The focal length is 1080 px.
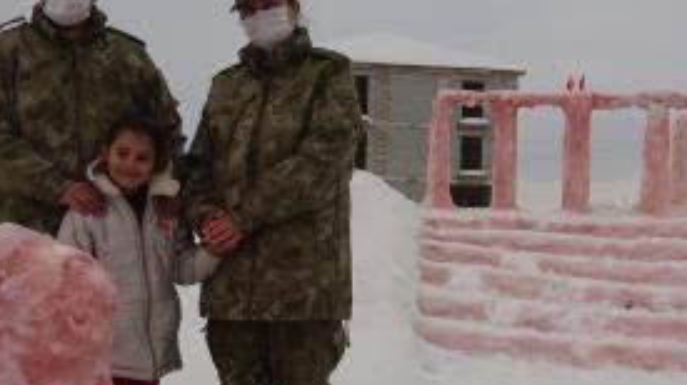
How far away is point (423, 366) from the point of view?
807 cm

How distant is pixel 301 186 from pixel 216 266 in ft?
1.42

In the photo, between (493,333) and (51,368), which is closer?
(51,368)

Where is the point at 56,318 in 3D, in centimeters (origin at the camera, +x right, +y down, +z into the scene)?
(-74, 33, 274)

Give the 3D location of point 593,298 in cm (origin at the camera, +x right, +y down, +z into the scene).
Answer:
(225, 96, 993)

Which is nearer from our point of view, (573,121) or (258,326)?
(258,326)

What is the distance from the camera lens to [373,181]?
13.2 meters

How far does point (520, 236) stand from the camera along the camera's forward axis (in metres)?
11.5

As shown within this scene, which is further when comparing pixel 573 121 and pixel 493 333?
pixel 573 121

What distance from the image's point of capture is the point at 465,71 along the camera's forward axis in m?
33.0

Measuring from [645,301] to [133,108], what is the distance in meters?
6.92

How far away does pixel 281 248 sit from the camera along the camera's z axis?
150 inches

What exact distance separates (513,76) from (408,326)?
86.5ft

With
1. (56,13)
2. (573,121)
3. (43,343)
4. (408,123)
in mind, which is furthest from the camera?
(408,123)

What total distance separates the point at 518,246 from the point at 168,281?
8.01 m

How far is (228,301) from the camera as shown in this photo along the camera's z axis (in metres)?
3.81

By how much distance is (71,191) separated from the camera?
3.61 m

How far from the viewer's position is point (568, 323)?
9.33 meters

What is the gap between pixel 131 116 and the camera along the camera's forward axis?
3800mm

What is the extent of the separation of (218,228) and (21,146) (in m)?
0.76

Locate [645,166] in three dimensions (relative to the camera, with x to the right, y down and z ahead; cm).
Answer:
(397, -34, 1456)

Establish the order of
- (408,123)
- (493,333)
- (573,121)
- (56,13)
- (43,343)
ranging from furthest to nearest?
(408,123), (573,121), (493,333), (56,13), (43,343)

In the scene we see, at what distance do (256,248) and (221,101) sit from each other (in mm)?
603
